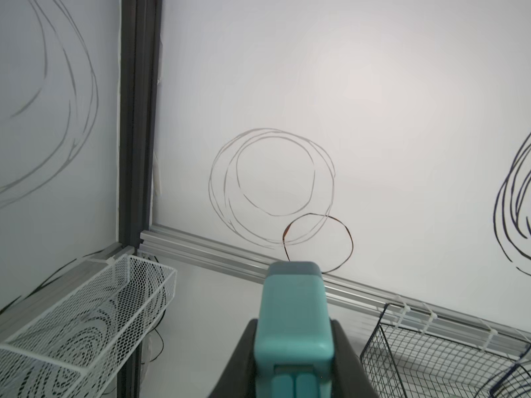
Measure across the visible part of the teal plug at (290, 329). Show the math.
Physical size ~ 2.5 cm
Edge pixels: (256, 329), (331, 329)
Size in the image = 331 - 256 = 75 px
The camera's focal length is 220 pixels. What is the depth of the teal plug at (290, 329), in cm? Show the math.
Depth = focal length * physical size / size in the image = 220 * 2.5 / 75 = 7.3 cm
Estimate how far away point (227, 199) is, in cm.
36.7
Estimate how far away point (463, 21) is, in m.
0.267
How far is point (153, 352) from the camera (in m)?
0.495
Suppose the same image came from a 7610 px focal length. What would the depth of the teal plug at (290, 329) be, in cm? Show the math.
Depth = focal length * physical size / size in the image = 7610 * 2.5 / 75 = 253.7 cm
